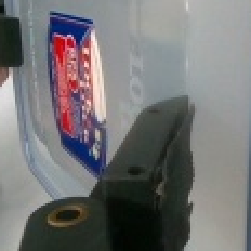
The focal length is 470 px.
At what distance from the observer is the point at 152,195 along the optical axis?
0.234ft

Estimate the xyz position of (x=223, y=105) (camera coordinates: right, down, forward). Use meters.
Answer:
(0.019, -0.004, 0.089)

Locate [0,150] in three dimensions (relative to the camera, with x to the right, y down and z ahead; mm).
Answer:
(-108, 22, 464)

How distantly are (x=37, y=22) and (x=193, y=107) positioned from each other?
0.127 metres

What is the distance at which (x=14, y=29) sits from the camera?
8.99 inches

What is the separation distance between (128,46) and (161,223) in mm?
70

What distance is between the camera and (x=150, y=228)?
73 mm

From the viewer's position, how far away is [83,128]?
7.25 inches

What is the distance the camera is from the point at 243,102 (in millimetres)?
83

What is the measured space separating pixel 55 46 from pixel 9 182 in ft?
0.801

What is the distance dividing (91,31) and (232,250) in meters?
0.097

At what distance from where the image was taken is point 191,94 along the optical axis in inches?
3.89

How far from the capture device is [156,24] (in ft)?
0.365

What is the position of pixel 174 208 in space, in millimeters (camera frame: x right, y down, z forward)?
(8, 14, 80)

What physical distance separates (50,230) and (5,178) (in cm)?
37.0

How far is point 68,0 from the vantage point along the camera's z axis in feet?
0.587

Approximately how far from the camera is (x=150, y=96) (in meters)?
0.124

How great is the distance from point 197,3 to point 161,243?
4.7 centimetres
